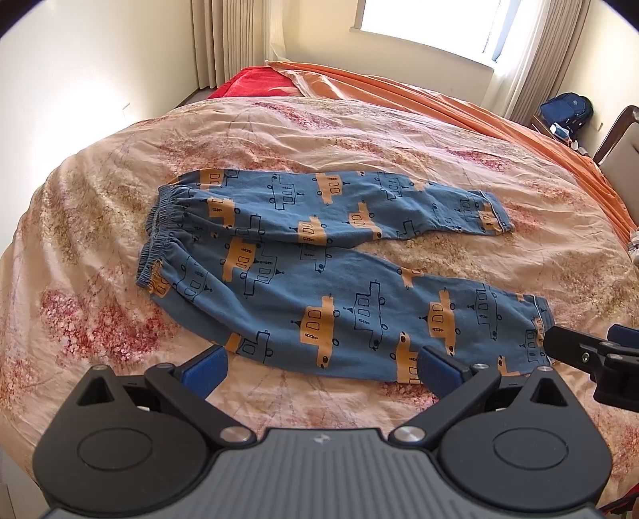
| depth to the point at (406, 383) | 350 millimetres |
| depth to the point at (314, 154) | 570 millimetres |
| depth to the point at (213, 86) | 2115 millimetres |
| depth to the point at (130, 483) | 36 millimetres |
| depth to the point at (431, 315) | 395 millimetres |
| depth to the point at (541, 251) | 478 millimetres |
